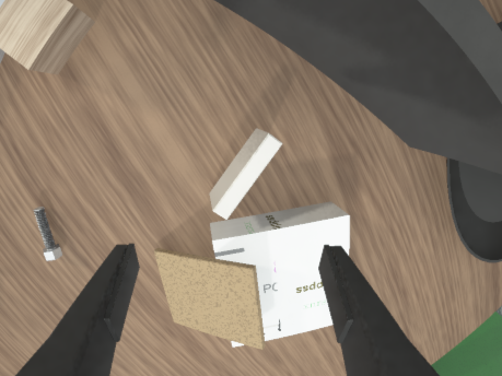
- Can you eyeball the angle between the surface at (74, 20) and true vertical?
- 0°
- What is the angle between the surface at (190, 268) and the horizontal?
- 38°
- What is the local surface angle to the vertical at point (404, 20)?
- 0°
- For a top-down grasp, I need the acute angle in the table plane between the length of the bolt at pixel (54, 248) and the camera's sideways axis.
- 83°
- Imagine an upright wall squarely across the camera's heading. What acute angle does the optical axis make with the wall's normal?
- 72°
